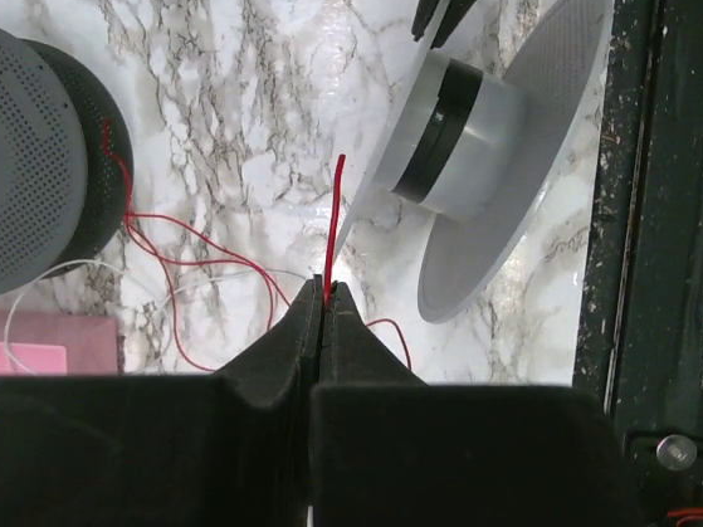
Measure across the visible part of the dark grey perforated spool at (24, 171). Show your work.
Actual size ≈ 16.7 cm
Edges: (24, 43), (24, 283)
Size in the image = 283 - 43 = 240 px
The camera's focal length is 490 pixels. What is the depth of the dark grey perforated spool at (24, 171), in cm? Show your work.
Depth = focal length · actual size / size in the image = 490 · 16.7 / 240 = 34.1 cm
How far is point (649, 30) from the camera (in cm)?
36.1
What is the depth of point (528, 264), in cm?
38.7
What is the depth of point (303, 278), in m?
0.403
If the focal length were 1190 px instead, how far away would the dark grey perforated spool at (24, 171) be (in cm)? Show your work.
Depth = focal length · actual size / size in the image = 1190 · 16.7 / 240 = 82.8 cm
